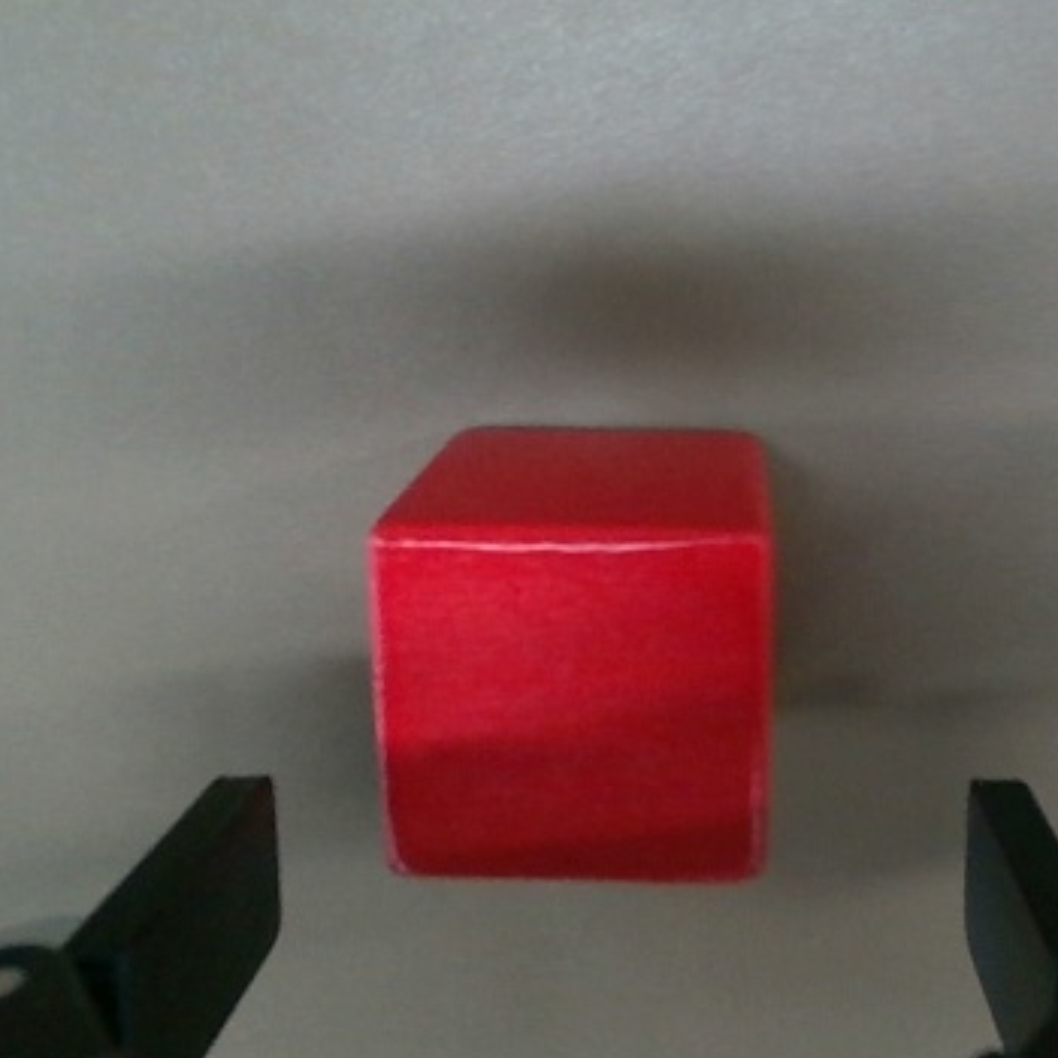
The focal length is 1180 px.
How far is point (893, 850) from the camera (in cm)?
19.1
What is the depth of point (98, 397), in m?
0.177
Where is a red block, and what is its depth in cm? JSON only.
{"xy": [572, 578], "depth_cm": 13.2}
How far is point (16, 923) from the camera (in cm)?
19.7
